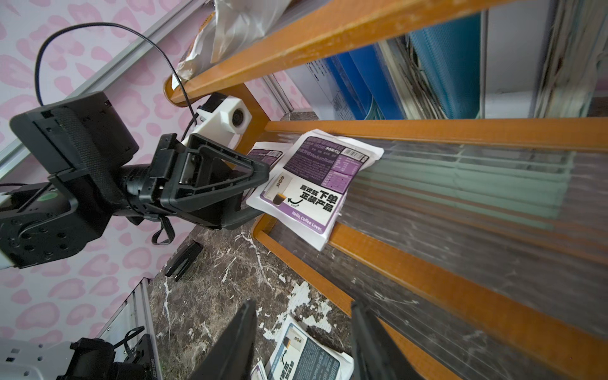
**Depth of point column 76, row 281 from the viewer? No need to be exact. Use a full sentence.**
Point column 76, row 281 appears at a camera distance of 22 inches.

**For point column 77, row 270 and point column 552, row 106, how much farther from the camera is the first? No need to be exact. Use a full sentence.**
The camera's distance to point column 77, row 270 is greater than its distance to point column 552, row 106 by 14 inches.

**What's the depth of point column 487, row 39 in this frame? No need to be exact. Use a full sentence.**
Relative to the camera, point column 487, row 39 sits at a depth of 8 inches.

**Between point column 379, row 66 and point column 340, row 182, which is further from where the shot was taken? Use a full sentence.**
Of point column 340, row 182 and point column 379, row 66, the one with the larger depth is point column 379, row 66.

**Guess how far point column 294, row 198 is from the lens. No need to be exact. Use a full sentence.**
The picture puts point column 294, row 198 at a depth of 8 inches.

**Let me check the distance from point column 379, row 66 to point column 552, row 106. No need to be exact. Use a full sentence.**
distance from point column 379, row 66 to point column 552, row 106 is roughly 7 inches

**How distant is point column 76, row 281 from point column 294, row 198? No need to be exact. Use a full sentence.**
As the crow flies, point column 294, row 198 to point column 76, row 281 is 29 inches.

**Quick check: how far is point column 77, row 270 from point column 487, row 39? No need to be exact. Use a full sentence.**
Measured point to point, point column 77, row 270 and point column 487, row 39 are 36 inches apart.

